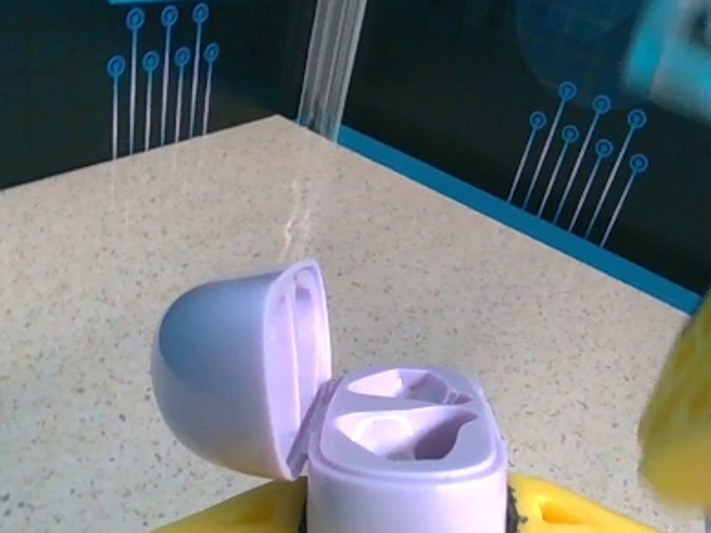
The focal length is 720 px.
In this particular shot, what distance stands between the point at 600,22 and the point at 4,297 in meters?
0.550

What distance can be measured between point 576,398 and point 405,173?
37.5 cm

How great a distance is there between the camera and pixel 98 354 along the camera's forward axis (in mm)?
441

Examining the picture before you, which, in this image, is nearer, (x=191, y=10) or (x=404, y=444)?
(x=404, y=444)

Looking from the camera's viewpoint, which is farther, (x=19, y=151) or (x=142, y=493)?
(x=19, y=151)

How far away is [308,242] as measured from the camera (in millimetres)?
601

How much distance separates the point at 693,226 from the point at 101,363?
53.6cm

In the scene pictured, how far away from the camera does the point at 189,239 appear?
1.868 feet

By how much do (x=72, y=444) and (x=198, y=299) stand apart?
343 millimetres

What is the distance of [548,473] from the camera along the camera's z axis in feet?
1.407

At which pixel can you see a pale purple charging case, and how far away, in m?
(405, 526), 0.062 m

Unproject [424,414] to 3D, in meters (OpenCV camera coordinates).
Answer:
(0.007, 0.016, 0.075)

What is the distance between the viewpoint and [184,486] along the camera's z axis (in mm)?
373

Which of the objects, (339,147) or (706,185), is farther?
(339,147)

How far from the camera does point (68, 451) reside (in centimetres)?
37.7

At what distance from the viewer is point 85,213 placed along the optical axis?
57.0 cm

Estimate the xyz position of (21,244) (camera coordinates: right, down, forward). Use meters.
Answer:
(-0.237, -0.016, 0.518)

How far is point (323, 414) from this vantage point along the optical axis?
0.078 metres
